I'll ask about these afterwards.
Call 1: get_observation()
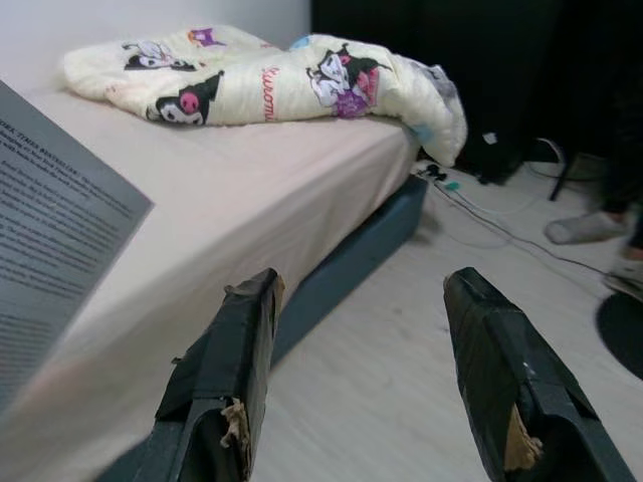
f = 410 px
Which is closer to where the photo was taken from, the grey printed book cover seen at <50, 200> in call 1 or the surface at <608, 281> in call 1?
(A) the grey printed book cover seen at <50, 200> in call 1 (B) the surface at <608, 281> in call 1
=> A
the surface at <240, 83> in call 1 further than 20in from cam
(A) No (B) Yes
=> B
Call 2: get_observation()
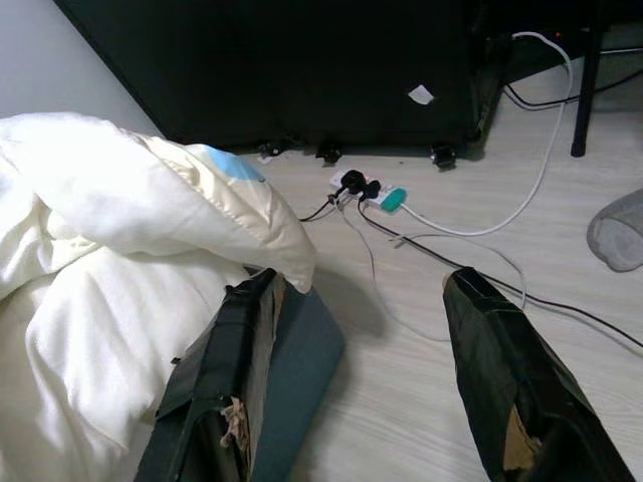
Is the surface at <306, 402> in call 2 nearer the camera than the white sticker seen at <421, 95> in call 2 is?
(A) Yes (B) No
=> A
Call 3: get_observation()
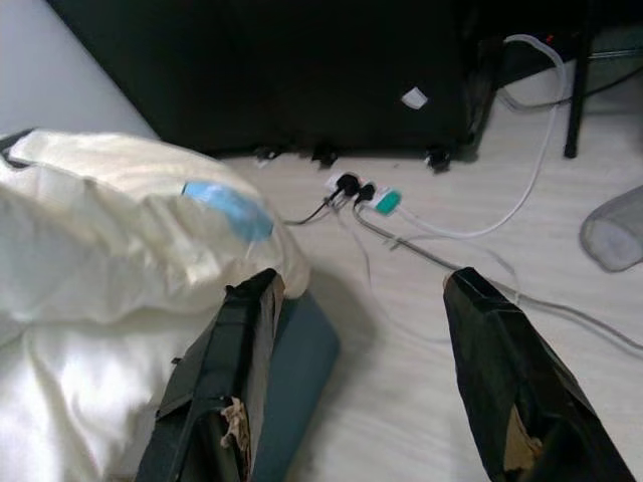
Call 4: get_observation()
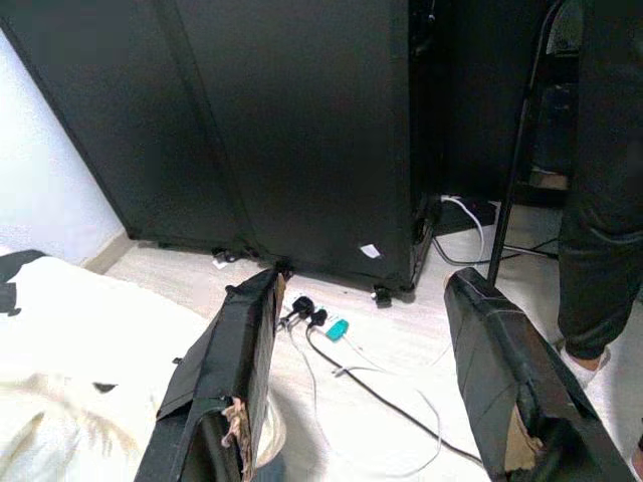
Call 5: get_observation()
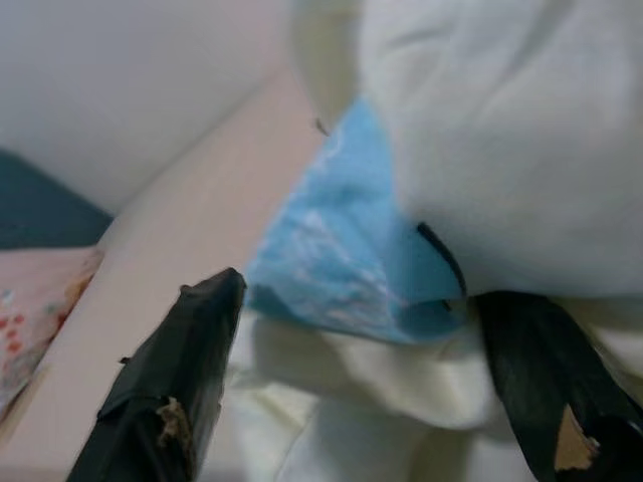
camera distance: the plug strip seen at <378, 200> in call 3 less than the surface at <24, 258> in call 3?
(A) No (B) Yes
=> A
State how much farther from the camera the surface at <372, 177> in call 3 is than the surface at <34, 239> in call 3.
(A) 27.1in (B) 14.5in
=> A
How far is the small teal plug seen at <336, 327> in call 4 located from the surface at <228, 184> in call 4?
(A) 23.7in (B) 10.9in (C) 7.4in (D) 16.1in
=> D
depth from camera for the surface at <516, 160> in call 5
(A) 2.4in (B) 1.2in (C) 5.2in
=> A
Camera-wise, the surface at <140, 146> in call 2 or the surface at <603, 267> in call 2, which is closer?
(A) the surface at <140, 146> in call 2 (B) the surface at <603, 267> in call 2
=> A
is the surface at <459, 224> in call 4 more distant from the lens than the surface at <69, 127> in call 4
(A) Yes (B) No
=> A
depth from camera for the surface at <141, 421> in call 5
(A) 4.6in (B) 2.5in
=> B
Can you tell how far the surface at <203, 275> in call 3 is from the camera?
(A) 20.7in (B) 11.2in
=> B
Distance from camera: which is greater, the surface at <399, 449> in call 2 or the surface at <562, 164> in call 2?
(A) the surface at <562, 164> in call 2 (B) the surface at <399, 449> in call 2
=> A
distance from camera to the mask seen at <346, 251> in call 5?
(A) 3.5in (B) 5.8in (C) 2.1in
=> A
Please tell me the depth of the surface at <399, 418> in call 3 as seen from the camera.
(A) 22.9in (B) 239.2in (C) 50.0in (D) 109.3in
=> A
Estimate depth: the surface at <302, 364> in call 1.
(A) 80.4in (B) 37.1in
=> B
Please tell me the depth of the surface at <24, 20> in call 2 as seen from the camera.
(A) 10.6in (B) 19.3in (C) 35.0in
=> C
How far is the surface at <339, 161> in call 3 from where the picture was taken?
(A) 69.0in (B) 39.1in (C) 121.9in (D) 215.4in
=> B
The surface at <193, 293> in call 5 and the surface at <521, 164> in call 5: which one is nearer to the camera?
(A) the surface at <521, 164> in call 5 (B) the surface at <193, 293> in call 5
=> A
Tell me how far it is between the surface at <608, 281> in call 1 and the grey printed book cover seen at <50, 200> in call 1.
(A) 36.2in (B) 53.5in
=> B
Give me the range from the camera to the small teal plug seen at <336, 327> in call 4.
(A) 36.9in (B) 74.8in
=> A
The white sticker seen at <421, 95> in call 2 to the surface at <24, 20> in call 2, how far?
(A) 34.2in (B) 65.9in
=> A
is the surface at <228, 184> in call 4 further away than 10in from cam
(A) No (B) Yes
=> B
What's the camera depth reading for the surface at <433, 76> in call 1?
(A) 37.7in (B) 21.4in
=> A
